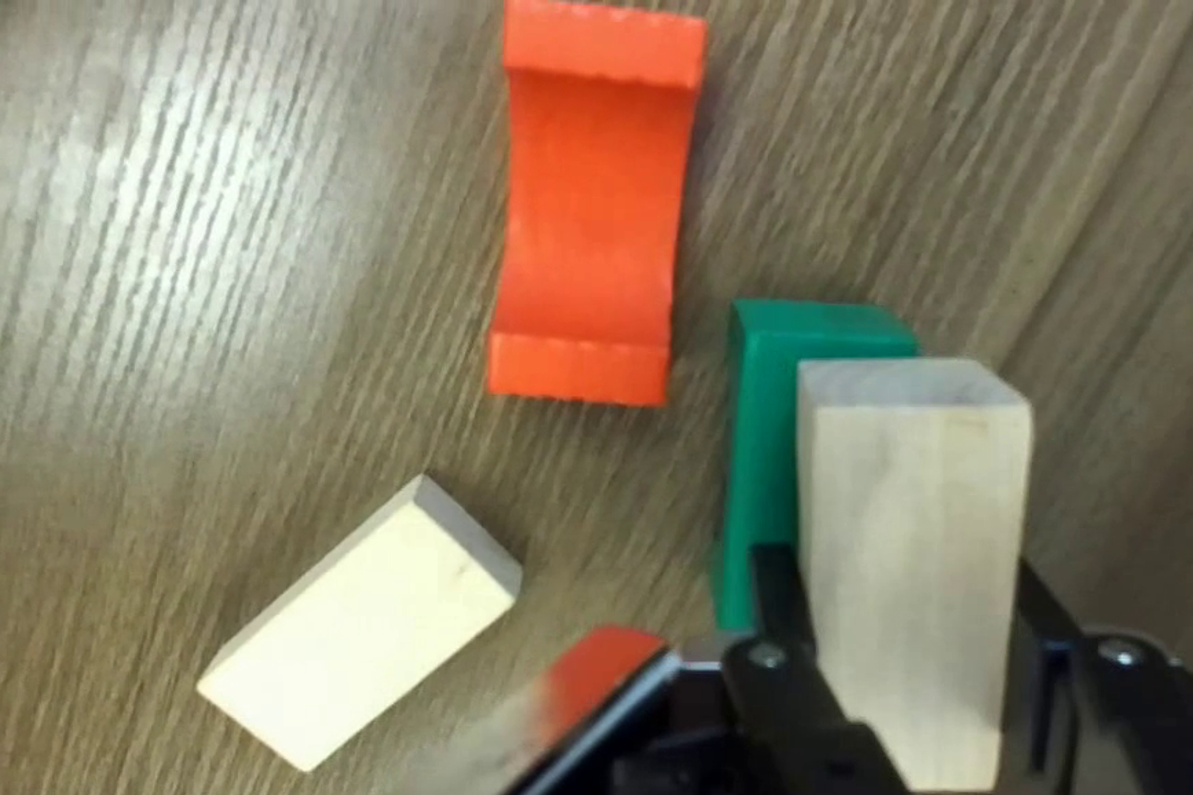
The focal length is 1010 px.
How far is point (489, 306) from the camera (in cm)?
19.0
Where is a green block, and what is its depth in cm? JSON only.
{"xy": [761, 455], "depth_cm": 17.5}
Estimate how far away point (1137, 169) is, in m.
0.19
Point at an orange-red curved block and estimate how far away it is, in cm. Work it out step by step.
Position in the image: (595, 205)
Edge pixels: (508, 196), (681, 211)
Apparent size = √((681 − 508)² + (211 − 196)²) = 174 px
Physical size ≈ 3.0 cm
Distance = focal length × physical size ÷ apparent size = 1010 × 3.0 ÷ 174 = 17.4 cm
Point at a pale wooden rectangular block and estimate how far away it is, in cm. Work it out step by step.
Position in the image: (919, 524)
Edge pixels: (802, 575), (1016, 575)
Apparent size = 1016 − 802 = 214 px
Physical size ≈ 3.2 cm
Distance = focal length × physical size ÷ apparent size = 1010 × 3.2 ÷ 214 = 15.1 cm
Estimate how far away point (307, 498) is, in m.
0.20
